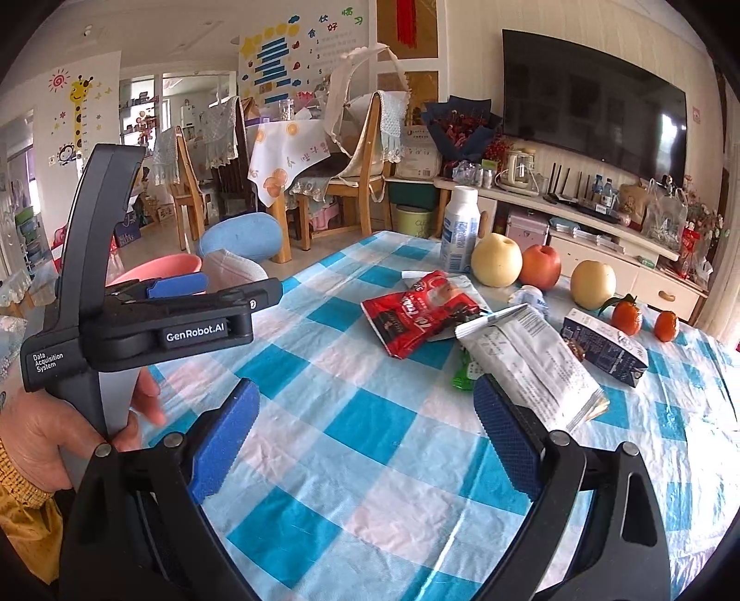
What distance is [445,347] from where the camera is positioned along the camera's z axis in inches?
11.38

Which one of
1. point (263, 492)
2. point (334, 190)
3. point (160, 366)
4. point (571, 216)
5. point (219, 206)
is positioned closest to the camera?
point (263, 492)

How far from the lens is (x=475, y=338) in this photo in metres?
0.238

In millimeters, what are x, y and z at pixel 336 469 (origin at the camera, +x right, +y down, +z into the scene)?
(-21, 119, 175)

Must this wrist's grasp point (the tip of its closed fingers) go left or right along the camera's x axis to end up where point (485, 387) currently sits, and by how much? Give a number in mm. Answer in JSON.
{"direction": "right", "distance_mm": 47}

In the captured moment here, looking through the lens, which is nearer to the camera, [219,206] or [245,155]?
[245,155]

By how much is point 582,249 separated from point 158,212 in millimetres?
3984

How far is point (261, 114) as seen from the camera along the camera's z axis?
123.0 cm

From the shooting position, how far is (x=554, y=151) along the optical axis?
45.76 inches

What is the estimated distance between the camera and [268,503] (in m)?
0.148

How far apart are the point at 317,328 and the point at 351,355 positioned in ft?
0.192

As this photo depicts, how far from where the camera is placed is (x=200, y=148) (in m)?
1.391

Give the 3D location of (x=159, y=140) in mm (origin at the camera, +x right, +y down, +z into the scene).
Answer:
(-1354, -1060, 1265)

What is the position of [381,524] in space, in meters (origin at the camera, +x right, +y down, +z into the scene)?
(0.010, 0.142, 0.140)

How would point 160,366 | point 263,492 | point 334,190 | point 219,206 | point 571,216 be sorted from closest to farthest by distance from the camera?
point 263,492 → point 160,366 → point 571,216 → point 334,190 → point 219,206

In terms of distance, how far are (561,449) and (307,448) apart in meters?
0.177

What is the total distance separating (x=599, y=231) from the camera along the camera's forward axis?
1.087m

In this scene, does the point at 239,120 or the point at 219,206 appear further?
the point at 219,206

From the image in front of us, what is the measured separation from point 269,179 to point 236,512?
1401 mm

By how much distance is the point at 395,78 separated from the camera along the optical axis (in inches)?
53.97

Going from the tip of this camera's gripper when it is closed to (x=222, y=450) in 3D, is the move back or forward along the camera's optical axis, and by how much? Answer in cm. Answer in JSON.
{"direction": "back", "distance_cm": 5.3}

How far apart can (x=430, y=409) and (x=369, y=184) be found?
144.3cm

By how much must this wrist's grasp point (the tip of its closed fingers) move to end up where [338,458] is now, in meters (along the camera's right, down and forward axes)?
(-0.021, 0.078, 0.054)

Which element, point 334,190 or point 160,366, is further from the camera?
point 334,190

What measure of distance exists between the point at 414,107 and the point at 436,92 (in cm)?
18.1

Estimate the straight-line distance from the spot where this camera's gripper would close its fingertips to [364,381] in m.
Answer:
0.126

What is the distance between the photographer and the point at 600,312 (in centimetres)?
32.9
